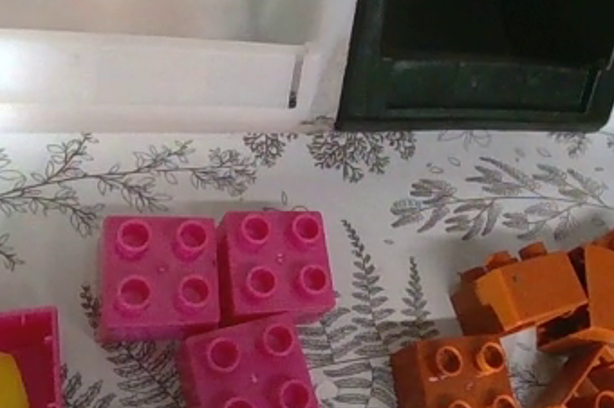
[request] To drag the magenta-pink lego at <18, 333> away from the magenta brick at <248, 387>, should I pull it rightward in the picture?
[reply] No.
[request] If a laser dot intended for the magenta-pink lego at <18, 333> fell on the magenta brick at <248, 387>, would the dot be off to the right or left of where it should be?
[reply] Right.
